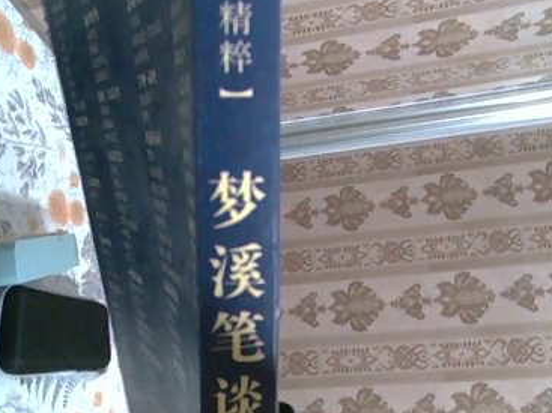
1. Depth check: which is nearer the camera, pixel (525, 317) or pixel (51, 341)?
pixel (51, 341)
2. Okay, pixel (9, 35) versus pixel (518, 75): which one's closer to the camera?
pixel (9, 35)
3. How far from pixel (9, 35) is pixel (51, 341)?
about 11.9 inches
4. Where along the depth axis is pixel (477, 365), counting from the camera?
about 28.0 inches
